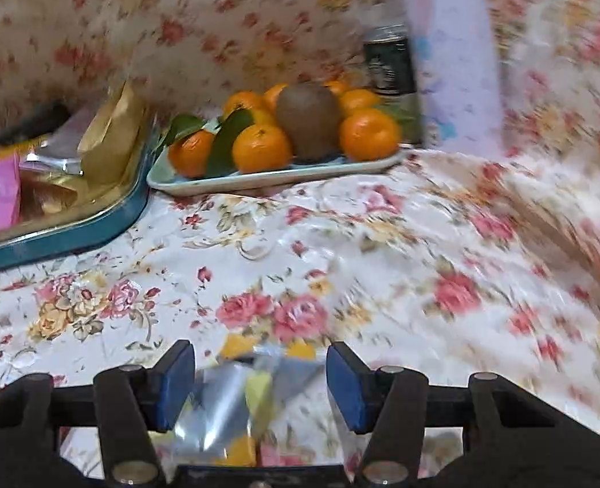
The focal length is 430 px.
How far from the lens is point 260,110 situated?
1.060 feet

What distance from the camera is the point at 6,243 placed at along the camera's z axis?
255mm

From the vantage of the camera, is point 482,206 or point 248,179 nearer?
point 482,206

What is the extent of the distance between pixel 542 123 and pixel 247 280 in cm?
22.5

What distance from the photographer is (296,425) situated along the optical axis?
0.516 ft

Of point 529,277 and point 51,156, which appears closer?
point 529,277

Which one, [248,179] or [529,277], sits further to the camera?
[248,179]

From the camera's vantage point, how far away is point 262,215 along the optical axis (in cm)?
25.6

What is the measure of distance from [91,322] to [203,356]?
7.7 cm

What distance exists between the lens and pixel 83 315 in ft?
0.729

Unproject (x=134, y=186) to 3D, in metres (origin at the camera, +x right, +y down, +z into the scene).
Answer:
(-0.116, -0.041, 0.285)

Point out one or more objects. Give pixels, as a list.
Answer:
- silver-yellow packet [235, 402]

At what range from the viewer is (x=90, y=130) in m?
0.291

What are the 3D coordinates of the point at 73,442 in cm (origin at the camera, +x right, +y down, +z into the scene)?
(-9.7, 8.7, 15.2)

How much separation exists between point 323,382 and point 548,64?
250 mm

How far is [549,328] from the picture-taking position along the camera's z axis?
17.0 cm

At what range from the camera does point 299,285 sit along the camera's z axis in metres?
0.216

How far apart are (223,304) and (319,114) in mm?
157
